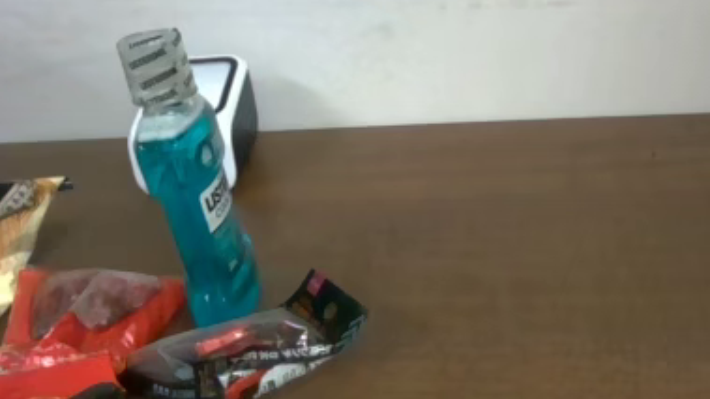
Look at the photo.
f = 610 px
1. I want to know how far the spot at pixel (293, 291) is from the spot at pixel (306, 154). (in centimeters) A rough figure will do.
21 cm.
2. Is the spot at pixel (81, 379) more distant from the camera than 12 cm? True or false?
True.
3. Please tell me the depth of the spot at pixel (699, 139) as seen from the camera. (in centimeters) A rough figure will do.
52 cm.
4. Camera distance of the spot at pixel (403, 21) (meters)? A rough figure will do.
0.58 m.
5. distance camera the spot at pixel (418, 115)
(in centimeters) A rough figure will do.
62 cm.
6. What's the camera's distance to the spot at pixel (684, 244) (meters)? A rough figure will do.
0.39 m.
